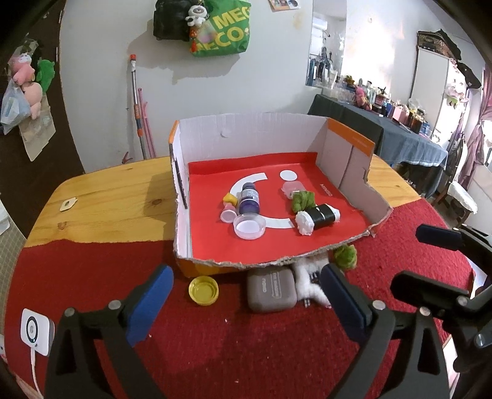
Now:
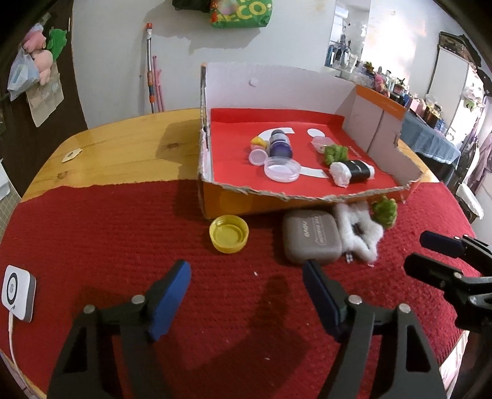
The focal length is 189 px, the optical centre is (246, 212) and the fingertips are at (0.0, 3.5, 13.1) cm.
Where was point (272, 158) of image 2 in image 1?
[241, 215]
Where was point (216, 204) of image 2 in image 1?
[191, 268]
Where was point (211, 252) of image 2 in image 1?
[191, 304]
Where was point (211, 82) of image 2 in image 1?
[185, 139]
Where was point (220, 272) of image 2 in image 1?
[199, 320]
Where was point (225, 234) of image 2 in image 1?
[201, 291]
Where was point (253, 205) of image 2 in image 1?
[220, 270]
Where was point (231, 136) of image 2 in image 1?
[207, 189]
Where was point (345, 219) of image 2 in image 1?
[302, 272]
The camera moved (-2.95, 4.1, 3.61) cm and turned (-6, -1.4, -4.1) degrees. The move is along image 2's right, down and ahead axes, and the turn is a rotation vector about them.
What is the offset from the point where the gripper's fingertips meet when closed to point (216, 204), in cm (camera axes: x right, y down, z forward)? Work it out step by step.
Match in image 1: (191, 268)
Lens distortion: too large to triangulate
Estimated depth ~ 14.5 cm
Right of the camera = (x - centre x) * depth / focal length = (216 - 246) * 14.5 / 189 = -2.3 cm
Down from the camera = (y - centre y) * depth / focal length = (204 - 212) * 14.5 / 189 = -0.6 cm
From the fingertips = (right, down, depth) - fingertips = (-2.3, -0.6, 14.5) - (0.0, 3.5, 13.1) = (-2.3, -4.1, 1.4) cm
Is that point where the fingertips would close? no
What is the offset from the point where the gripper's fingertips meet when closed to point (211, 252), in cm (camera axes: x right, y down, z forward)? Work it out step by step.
Match in image 1: (191, 304)
Lens distortion: too large to triangulate
Estimated depth ~ 14.6 cm
Right of the camera = (x - centre x) * depth / focal length = (211 - 246) * 14.6 / 189 = -2.7 cm
Down from the camera = (y - centre y) * depth / focal length = (252 - 212) * 14.6 / 189 = 3.1 cm
From the fingertips = (right, down, depth) - fingertips = (-2.7, 3.1, 14.6) - (0.0, 3.5, 13.1) = (-2.7, -0.4, 1.5) cm
Is that point where the fingertips would close? no
